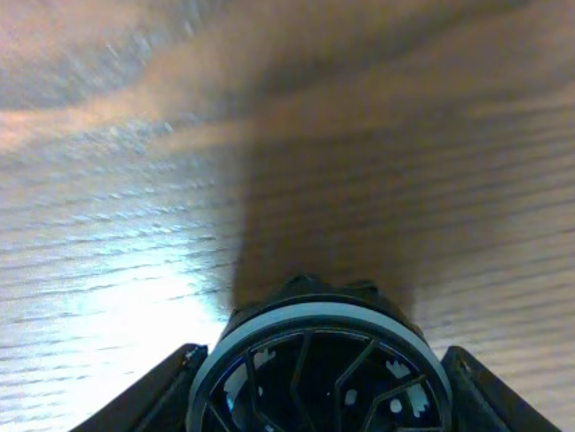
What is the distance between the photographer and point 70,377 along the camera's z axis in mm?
122

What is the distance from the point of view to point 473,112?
0.337 ft

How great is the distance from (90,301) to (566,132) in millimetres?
129

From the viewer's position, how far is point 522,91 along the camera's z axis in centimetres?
10.1

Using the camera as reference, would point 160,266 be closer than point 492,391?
No

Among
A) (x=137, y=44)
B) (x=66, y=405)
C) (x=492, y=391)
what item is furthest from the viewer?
(x=66, y=405)

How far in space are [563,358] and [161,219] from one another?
4.52 inches

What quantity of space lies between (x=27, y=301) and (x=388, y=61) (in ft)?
0.362

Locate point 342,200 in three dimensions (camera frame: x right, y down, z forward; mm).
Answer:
(14, -4, 109)

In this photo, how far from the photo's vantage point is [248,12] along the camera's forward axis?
101 mm

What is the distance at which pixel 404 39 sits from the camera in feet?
0.330

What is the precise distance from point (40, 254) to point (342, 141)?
8.2cm

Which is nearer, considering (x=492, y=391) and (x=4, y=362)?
(x=492, y=391)

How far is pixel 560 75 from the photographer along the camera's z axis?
0.328 ft

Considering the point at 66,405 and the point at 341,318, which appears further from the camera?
the point at 66,405

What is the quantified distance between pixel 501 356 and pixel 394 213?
51 mm

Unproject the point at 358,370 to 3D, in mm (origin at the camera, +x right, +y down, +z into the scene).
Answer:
(13, 28, 78)

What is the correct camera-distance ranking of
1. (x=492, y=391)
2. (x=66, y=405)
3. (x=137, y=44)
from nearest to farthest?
(x=492, y=391) < (x=137, y=44) < (x=66, y=405)

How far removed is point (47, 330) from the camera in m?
0.120

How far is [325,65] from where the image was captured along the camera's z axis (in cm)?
10.3

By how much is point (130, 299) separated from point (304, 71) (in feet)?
0.240

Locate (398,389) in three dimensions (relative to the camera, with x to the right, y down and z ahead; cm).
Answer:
(2.0, 3.1, 7.6)

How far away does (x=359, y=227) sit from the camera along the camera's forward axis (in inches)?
4.32
